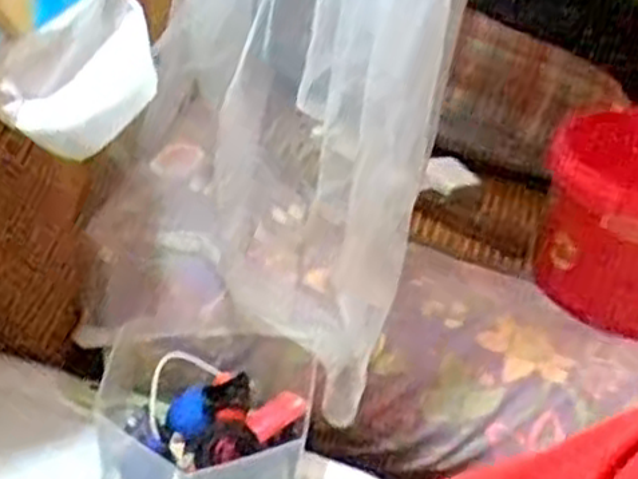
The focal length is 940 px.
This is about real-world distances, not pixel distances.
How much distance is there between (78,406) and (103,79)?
0.232m

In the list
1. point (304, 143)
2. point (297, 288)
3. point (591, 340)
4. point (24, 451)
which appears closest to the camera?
point (24, 451)

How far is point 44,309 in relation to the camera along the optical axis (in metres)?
0.595

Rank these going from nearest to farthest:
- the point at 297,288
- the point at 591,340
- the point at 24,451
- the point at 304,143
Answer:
the point at 24,451, the point at 297,288, the point at 591,340, the point at 304,143

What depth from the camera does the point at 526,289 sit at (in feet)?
2.449

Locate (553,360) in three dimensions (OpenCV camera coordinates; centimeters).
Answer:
(15.8, 8.2, 64.7)

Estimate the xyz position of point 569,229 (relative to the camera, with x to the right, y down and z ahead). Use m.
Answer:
(0.185, -0.008, 0.707)

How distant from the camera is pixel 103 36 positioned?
1.566 feet

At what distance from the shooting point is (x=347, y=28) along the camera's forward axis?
24.59 inches

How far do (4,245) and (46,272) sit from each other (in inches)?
1.20

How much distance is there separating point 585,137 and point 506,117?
0.458 feet

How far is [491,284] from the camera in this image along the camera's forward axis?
73.6 centimetres

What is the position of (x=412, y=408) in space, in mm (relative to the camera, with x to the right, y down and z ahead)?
(60, 109, 612)

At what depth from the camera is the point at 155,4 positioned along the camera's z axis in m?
0.725

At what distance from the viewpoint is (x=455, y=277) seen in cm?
71.1

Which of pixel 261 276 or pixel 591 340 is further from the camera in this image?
pixel 591 340

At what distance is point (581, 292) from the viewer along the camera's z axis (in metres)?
0.757

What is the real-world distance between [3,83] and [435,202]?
49.0 cm

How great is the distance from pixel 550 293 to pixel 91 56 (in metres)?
0.445

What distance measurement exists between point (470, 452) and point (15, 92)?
35.7 centimetres

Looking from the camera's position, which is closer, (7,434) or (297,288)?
(7,434)

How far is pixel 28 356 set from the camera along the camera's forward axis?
61.0 cm

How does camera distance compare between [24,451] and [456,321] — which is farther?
[456,321]
